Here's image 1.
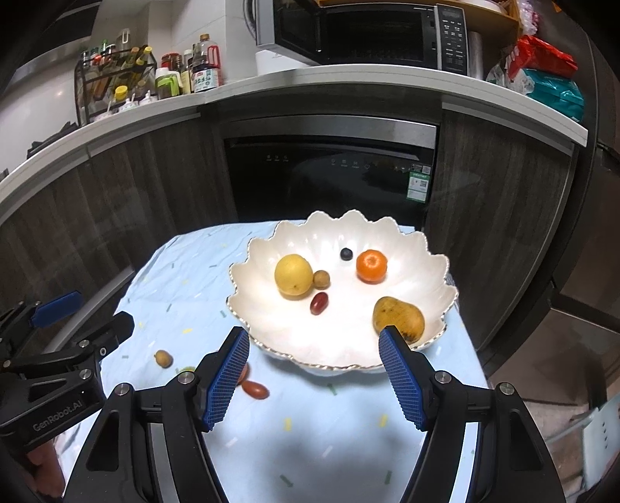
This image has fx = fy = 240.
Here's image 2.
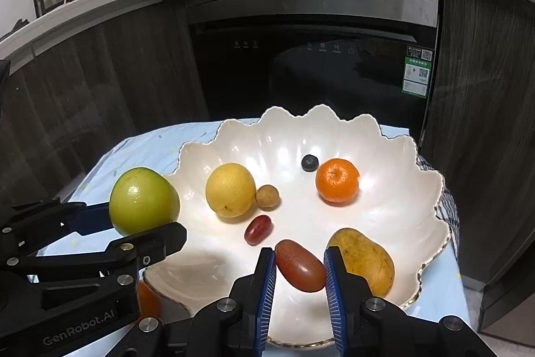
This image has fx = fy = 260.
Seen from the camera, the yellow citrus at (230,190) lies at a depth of 25.2 centimetres.
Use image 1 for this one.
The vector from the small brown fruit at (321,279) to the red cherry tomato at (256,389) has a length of 17.2 centimetres.
